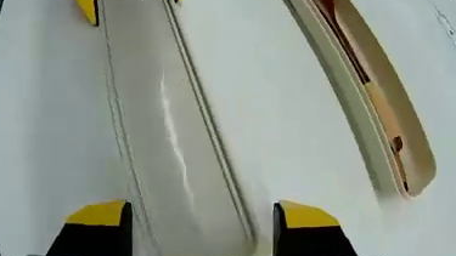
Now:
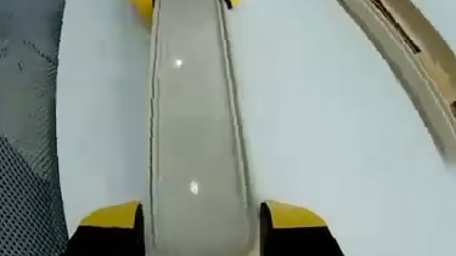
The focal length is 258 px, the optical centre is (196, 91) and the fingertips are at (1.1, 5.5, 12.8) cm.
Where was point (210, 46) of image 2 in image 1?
[163, 40]
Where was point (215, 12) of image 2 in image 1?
[164, 5]
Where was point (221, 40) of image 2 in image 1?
[175, 35]
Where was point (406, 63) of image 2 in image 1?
[352, 90]
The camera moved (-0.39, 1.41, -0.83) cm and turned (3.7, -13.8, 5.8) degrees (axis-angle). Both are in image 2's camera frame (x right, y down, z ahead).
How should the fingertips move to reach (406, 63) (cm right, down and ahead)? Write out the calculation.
In image 1: (352, 90)
Lens distortion: too large to triangulate
Depth by eye ≈ 13.4 cm
Right of the camera ≈ 14.6 cm
Down from the camera ≈ -1.9 cm
From the fingertips = (right, down, depth) - fingertips = (14.6, -1.9, 13.4) - (1.1, 5.5, 12.8) = (13.5, -7.4, 0.6) cm
Would the fingertips close on that exact spot? no
